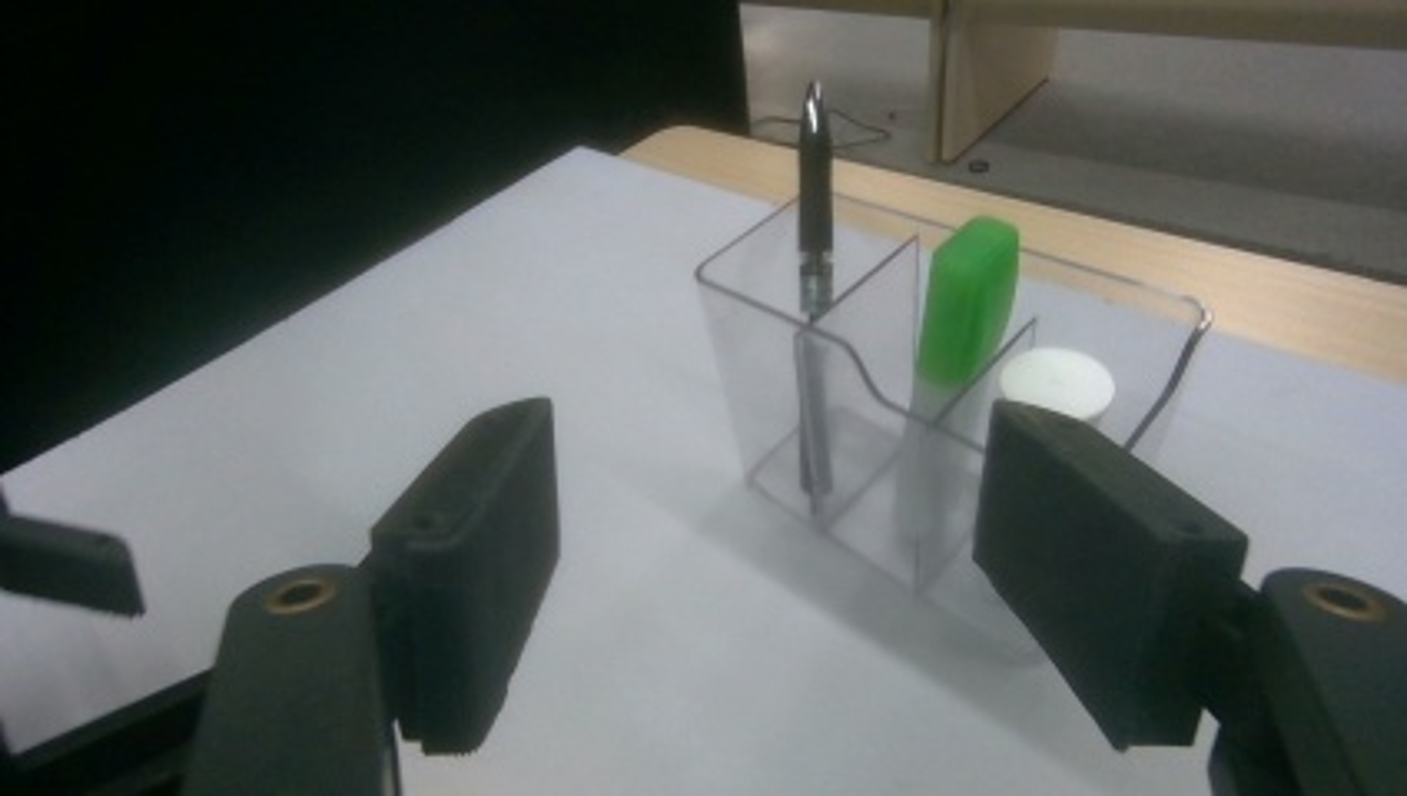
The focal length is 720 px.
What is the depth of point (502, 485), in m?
0.077
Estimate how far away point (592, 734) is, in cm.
23.0
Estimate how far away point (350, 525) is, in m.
0.314
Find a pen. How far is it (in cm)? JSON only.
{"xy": [814, 144], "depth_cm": 23.4}
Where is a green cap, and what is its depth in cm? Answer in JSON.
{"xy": [973, 257], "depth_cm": 17.3}
